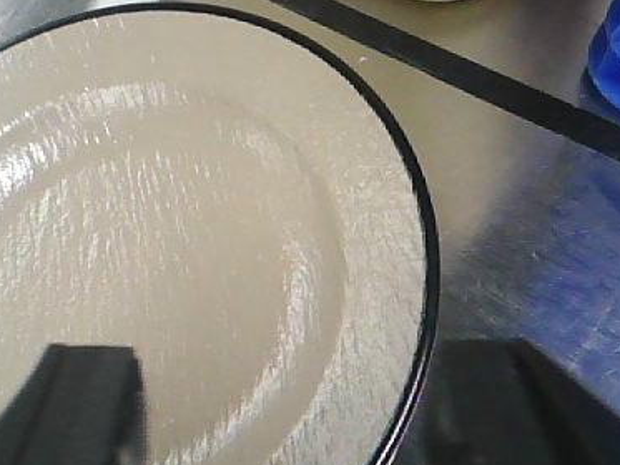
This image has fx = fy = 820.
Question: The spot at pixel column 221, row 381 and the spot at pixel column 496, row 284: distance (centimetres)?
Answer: The straight-line distance between the spot at pixel column 221, row 381 and the spot at pixel column 496, row 284 is 11 centimetres.

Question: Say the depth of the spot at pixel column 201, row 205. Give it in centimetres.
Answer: Seen from the camera, the spot at pixel column 201, row 205 lies at a depth of 32 centimetres.

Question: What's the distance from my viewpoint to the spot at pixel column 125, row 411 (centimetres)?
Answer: The spot at pixel column 125, row 411 is at a depth of 10 centimetres.

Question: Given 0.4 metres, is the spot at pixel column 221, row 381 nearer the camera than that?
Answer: yes

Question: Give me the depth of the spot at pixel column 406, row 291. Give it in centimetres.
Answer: Seen from the camera, the spot at pixel column 406, row 291 lies at a depth of 27 centimetres.

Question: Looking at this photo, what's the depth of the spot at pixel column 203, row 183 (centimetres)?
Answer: From the viewpoint of this photo, the spot at pixel column 203, row 183 is 32 centimetres away.

